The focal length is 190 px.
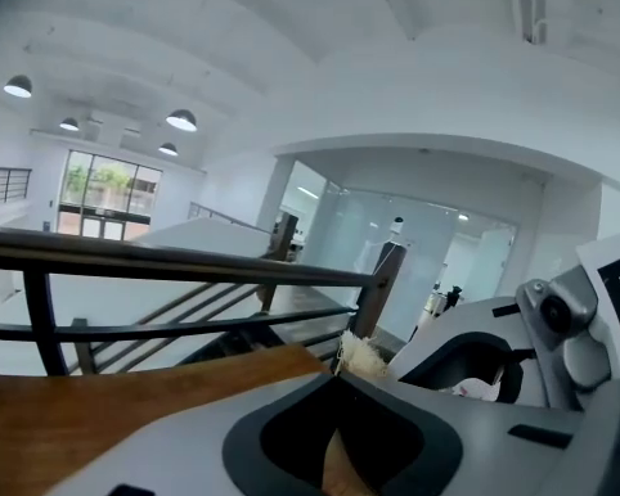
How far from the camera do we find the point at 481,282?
2.343 m

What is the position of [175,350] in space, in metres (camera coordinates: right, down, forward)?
(-1.479, 1.040, 1.715)

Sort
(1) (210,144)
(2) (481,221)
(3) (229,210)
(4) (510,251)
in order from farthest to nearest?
1. (1) (210,144)
2. (3) (229,210)
3. (2) (481,221)
4. (4) (510,251)

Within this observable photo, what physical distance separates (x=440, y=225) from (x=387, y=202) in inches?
42.69

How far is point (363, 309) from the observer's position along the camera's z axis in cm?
122.1

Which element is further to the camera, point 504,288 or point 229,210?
point 229,210

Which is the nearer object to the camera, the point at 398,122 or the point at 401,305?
the point at 398,122

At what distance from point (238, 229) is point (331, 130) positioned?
145.1cm

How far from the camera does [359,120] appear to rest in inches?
66.94

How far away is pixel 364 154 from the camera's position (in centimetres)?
322.7

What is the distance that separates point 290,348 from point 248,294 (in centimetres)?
177.5

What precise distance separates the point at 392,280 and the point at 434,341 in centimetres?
140.5

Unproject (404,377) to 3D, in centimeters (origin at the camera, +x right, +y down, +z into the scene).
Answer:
(5.6, 7.7, 9.1)

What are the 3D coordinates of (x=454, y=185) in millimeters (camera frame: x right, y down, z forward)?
(2213, -1051, 2521)

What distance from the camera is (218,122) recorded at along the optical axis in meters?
4.466

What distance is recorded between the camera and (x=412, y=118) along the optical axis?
132.1 cm

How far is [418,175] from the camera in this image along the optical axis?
289.6 cm

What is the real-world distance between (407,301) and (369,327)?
190.7 centimetres

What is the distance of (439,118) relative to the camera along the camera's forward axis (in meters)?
1.164

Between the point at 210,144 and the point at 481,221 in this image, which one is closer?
the point at 481,221

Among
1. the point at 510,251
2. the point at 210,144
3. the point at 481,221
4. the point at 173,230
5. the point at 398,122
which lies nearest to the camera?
the point at 398,122

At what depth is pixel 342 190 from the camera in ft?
13.945

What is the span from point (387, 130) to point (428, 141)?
1.174 feet
